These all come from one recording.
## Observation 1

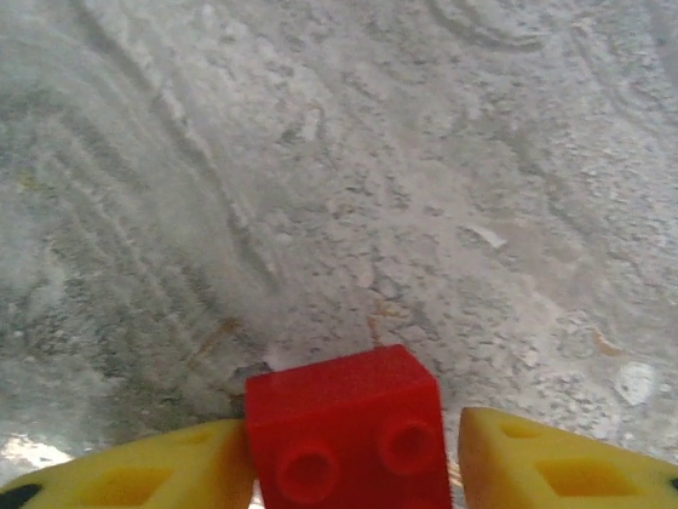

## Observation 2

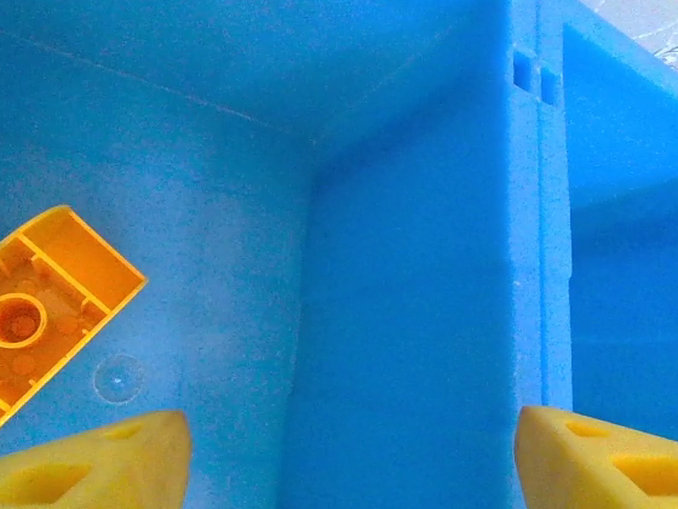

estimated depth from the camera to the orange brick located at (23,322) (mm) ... 131
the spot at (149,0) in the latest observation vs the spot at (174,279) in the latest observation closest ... spot at (149,0) in the latest observation
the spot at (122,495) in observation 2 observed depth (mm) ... 69
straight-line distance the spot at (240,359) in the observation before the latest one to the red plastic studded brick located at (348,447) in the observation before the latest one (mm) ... 28
